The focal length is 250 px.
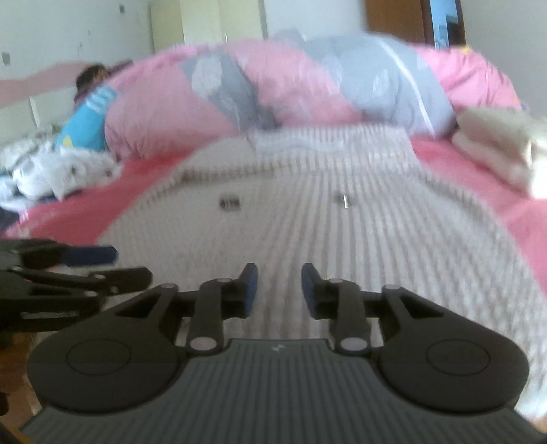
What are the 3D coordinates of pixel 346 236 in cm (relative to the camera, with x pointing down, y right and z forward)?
(2.4, 6.2, 23.4)

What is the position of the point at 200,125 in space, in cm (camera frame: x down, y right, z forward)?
(-20.1, -18.7, 56.1)

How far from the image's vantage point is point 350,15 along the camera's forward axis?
1.98 m

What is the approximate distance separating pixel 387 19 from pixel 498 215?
101.81 inches

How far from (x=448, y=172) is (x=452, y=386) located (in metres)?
0.47

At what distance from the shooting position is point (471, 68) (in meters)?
0.46

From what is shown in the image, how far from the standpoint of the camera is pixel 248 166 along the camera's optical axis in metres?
0.42

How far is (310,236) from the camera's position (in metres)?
0.24

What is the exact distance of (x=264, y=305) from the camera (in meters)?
0.17

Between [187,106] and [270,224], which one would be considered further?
[187,106]

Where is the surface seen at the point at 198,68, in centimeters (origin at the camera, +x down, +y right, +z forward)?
(-37.0, -21.2, 56.8)

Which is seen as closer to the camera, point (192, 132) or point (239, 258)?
point (239, 258)

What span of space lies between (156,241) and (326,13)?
273.8 cm

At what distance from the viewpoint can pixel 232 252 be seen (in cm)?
23.7

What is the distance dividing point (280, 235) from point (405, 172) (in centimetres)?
22.8

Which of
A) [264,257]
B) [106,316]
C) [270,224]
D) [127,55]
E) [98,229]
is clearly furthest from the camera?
[127,55]

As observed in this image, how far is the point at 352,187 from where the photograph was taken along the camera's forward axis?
34.2 cm

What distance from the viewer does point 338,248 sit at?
8.61 inches

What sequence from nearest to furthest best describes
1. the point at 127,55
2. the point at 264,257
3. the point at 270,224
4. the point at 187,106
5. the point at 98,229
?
the point at 264,257
the point at 270,224
the point at 98,229
the point at 187,106
the point at 127,55

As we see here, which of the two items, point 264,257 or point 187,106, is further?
point 187,106

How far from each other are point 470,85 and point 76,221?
3.112ft

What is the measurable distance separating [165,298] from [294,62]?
579 mm

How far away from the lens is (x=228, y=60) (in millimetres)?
545
